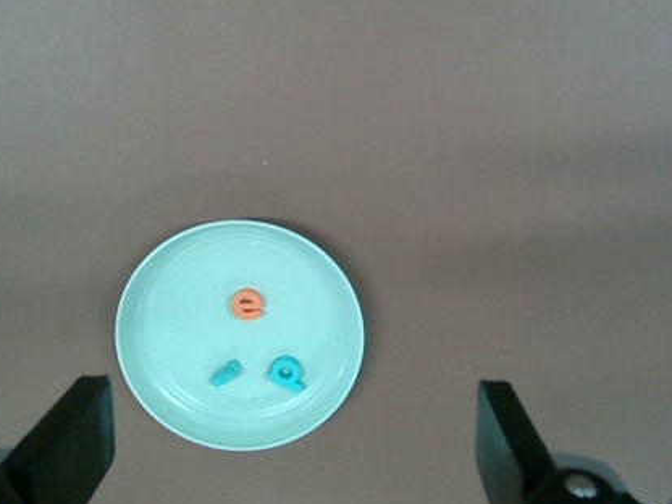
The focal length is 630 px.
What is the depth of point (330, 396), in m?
0.511
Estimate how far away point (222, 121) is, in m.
0.489
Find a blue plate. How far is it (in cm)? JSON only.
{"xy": [238, 370], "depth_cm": 51.6}
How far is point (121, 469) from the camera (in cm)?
54.2
